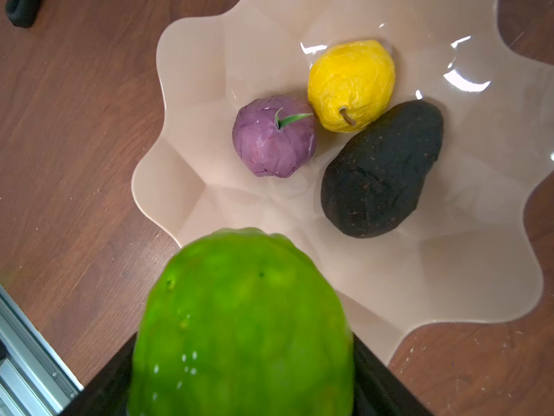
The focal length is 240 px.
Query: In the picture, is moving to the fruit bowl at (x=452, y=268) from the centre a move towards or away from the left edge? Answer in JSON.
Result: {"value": "away from"}
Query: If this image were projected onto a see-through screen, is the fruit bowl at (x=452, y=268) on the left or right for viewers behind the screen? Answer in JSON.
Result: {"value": "left"}
